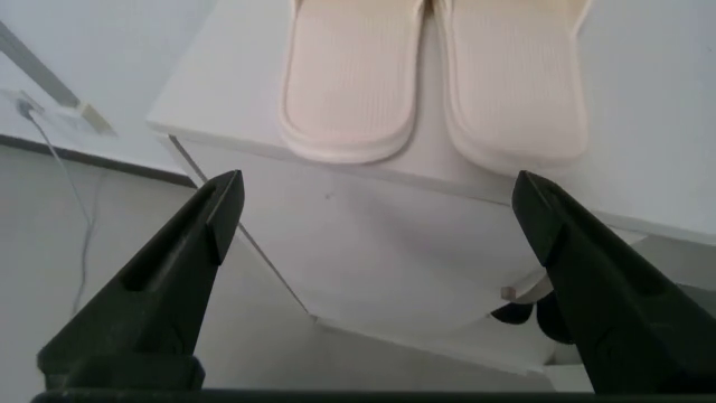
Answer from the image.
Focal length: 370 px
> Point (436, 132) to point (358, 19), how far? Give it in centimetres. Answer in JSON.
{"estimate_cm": 9.8}
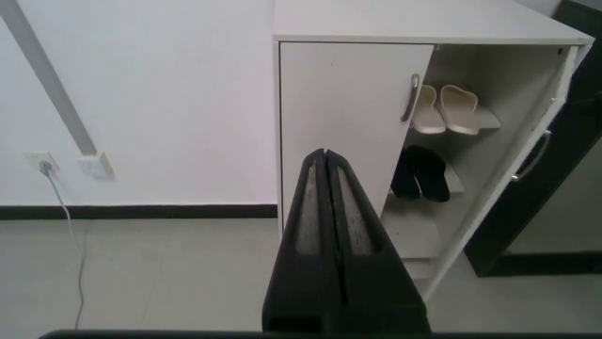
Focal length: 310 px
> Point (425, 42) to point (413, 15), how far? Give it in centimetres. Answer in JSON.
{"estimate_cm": 11.3}
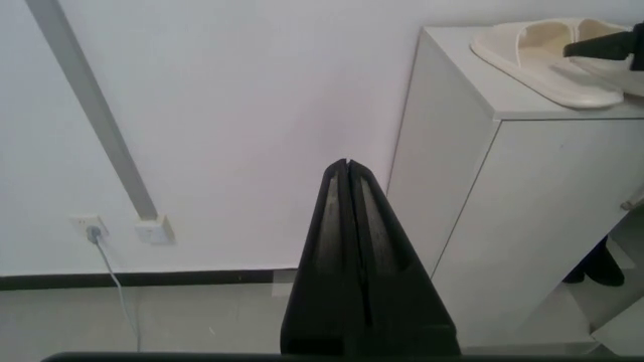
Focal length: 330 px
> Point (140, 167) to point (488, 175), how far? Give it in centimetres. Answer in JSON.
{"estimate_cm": 72.7}
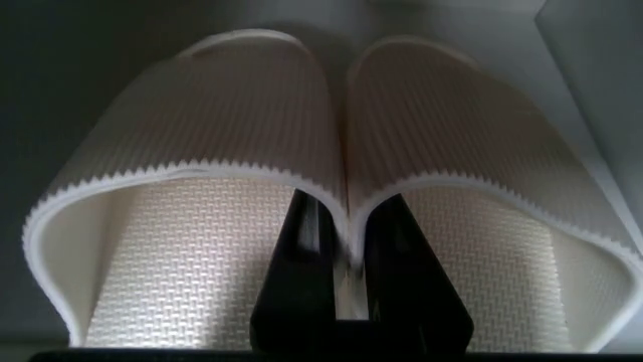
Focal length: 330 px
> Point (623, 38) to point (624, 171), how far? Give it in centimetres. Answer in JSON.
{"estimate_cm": 6.9}
